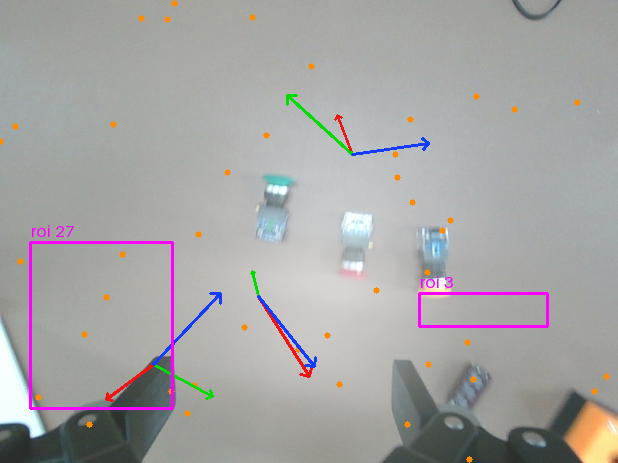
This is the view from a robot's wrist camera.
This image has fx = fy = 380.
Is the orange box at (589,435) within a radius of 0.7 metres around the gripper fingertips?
yes
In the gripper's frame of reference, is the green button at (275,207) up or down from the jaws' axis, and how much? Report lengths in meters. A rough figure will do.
0.06 up
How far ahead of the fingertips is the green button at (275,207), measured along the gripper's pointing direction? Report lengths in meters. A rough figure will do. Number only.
0.30
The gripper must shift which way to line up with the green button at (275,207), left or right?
left
